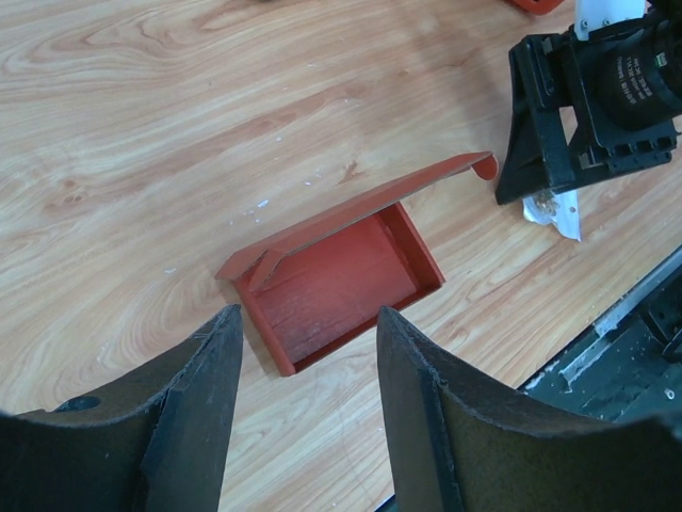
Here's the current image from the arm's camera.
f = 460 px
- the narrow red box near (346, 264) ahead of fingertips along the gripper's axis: 12.5 centimeters
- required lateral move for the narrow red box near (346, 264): right
